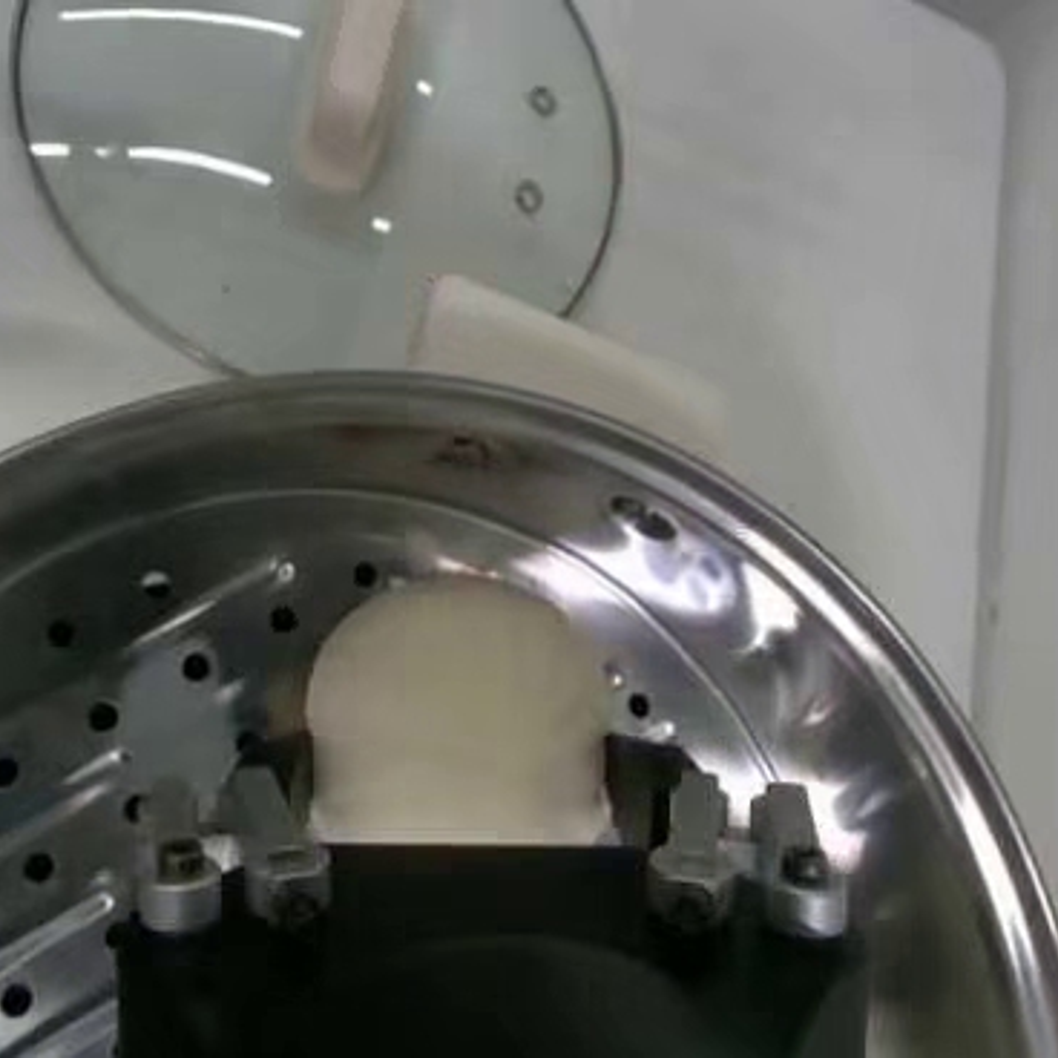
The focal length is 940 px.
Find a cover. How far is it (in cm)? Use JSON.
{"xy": [176, 214], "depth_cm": 40.5}
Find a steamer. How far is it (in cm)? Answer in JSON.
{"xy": [869, 748], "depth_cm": 24.1}
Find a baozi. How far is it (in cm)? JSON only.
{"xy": [452, 714], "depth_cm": 22.4}
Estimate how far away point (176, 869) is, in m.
0.14
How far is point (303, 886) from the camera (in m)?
0.14
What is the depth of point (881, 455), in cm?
48.4
